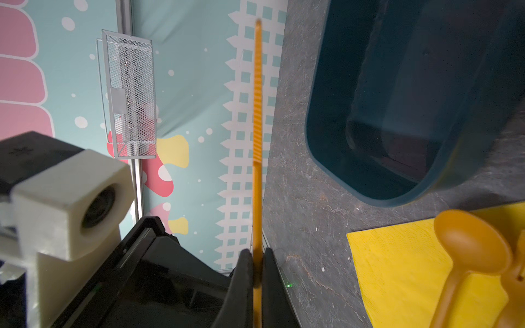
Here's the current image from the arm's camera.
The sideways correction needed to align the end effector with the spoon at pixel (474, 244) is 15.0 centimeters to the right.
The camera depth at the spoon at pixel (474, 244) is 12.5 centimeters.
